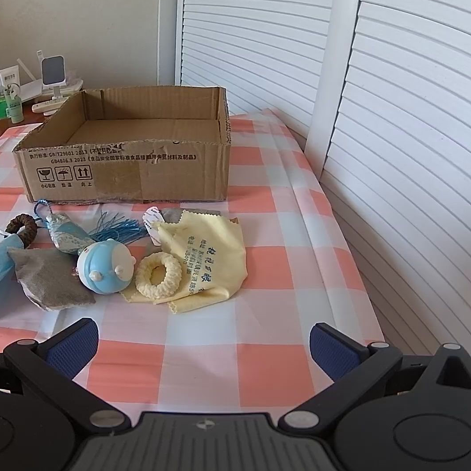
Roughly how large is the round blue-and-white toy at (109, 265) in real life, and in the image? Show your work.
Actual span ≈ 5.1 cm
Opposite edges: (78, 274), (135, 259)
Span in pixels = √((135 − 78)² + (274 − 259)²) = 59 px
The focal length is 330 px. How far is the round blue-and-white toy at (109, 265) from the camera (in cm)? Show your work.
Distance = focal length × actual span ÷ span in pixels = 330 × 5.1 ÷ 59 = 28.5 cm
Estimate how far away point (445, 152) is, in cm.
29.0
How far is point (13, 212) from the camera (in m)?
0.372
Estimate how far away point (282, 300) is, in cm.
28.6
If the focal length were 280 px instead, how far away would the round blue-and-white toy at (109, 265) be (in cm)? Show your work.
Distance = focal length × actual span ÷ span in pixels = 280 × 5.1 ÷ 59 = 24.2 cm
